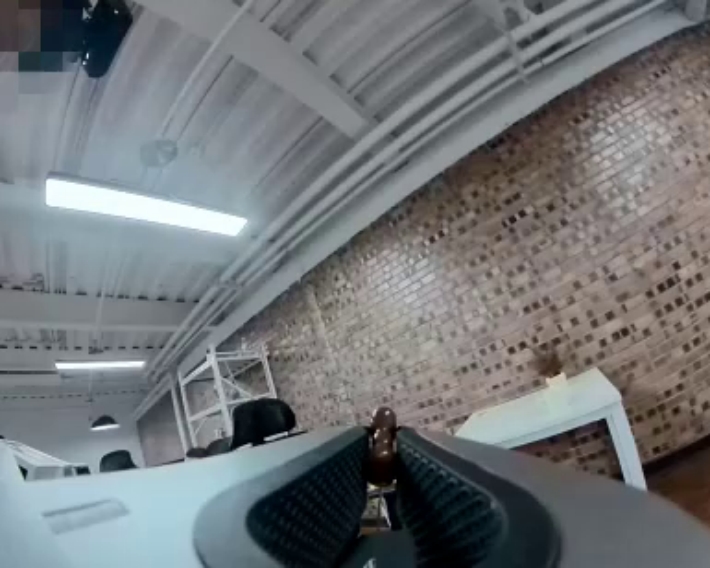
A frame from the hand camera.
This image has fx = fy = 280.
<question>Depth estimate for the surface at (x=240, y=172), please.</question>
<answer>215.6 centimetres</answer>
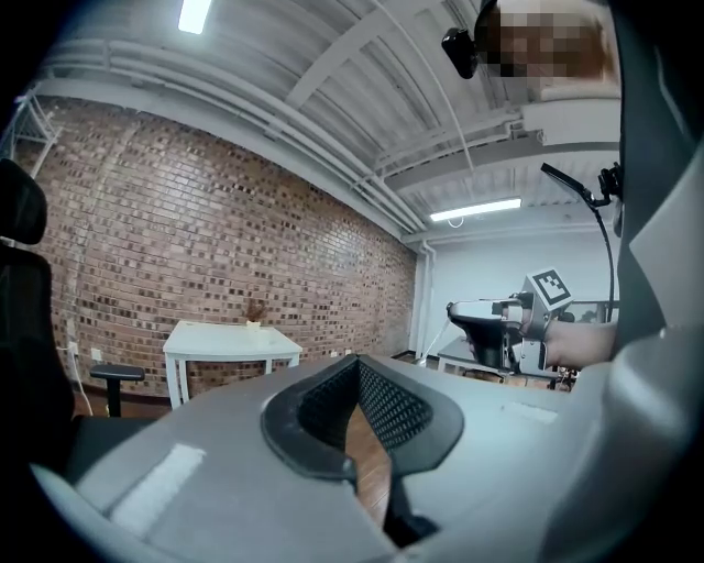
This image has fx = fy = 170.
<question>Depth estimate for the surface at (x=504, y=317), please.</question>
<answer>18.0 centimetres</answer>
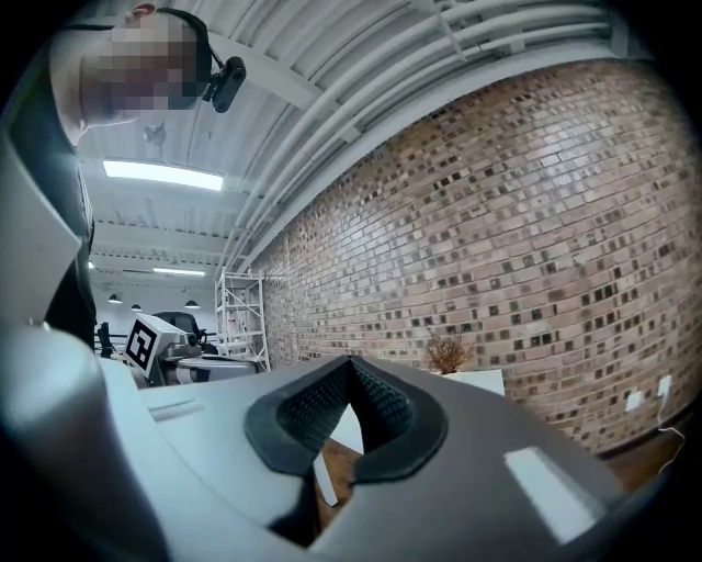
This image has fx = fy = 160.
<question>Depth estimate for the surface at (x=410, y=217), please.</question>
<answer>94.3 centimetres</answer>
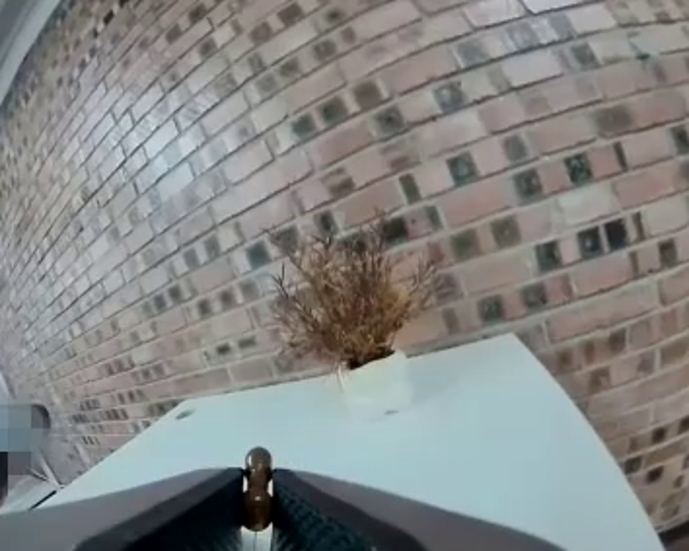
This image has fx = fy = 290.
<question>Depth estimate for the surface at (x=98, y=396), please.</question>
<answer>80.2 centimetres</answer>
